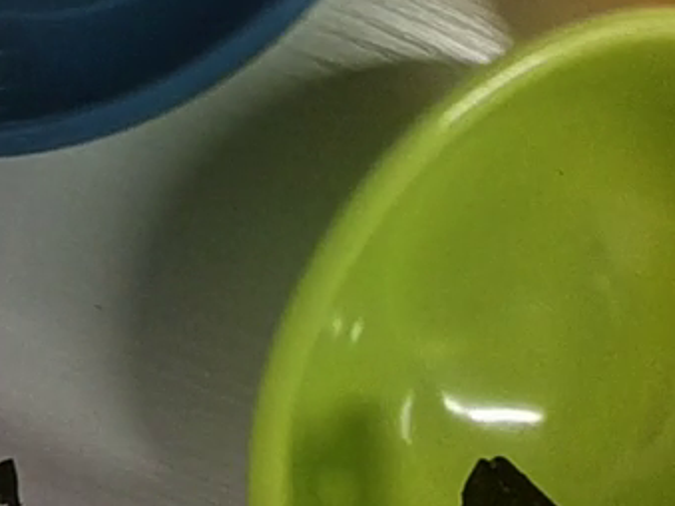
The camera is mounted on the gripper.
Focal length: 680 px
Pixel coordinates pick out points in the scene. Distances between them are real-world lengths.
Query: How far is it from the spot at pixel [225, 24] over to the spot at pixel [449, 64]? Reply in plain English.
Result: The Euclidean distance from the spot at pixel [225, 24] to the spot at pixel [449, 64] measures 5.8 cm.
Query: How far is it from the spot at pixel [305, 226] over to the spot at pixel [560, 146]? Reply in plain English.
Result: The segment joining the spot at pixel [305, 226] and the spot at pixel [560, 146] has a length of 5.0 cm.
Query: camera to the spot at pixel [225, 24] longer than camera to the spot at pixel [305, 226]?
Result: no
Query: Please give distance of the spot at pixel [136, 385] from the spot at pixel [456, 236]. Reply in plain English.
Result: The straight-line distance between the spot at pixel [136, 385] and the spot at pixel [456, 236] is 6.8 cm.
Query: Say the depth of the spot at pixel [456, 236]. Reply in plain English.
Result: The spot at pixel [456, 236] appears at a camera distance of 11.7 cm.
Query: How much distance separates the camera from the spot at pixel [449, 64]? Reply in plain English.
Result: The spot at pixel [449, 64] has a depth from the camera of 12.9 cm.
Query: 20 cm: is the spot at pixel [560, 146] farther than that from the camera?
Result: no
